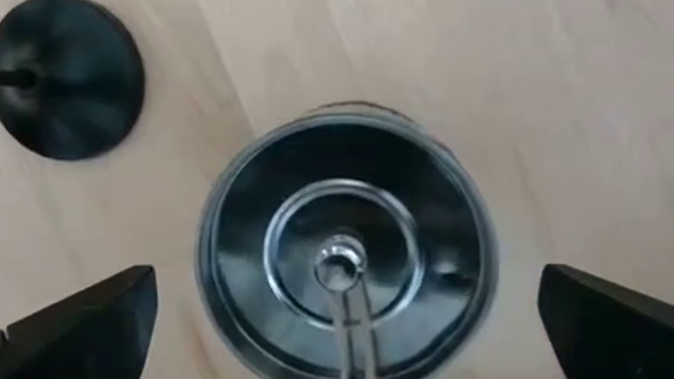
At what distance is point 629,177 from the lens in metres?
0.224

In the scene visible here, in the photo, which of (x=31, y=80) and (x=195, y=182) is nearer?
(x=31, y=80)

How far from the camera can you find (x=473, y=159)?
226 millimetres

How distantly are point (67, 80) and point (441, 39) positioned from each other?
0.154m

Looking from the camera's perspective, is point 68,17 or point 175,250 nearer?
point 68,17

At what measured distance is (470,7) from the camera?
0.213 m

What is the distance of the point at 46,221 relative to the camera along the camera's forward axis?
0.243 meters

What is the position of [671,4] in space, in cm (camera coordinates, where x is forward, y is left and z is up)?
(20.8, -12.6, 7.0)

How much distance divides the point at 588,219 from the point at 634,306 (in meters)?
0.153

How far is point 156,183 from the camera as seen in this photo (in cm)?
23.6

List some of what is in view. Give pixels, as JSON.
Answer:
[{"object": "shiny silver holder", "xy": [339, 209]}]

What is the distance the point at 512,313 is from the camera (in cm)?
24.0

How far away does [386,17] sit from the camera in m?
0.215

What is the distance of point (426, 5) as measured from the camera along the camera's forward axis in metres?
0.214

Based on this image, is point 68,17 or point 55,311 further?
point 68,17

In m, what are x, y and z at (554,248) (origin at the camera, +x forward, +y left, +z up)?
(0.232, -0.092, -0.025)

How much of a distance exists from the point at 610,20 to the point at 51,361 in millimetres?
221

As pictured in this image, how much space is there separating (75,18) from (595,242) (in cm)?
23.7
